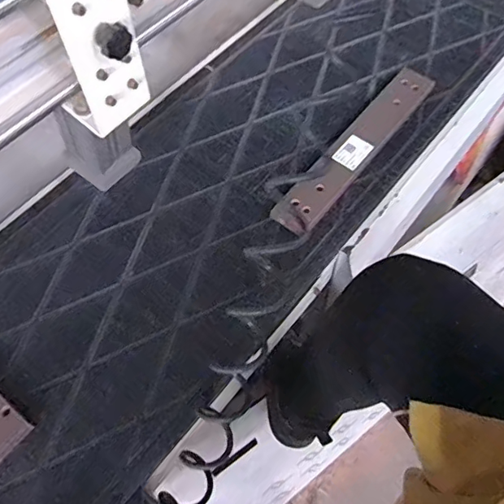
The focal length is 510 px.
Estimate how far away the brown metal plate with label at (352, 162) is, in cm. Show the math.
Edges: (424, 75), (283, 227)
Actual size ≈ 32.6 cm
Apparent size = √((424 - 283)² + (227 - 75)²) = 207 px
Depth = focal length · actual size / apparent size = 510 · 32.6 / 207 = 80.3 cm
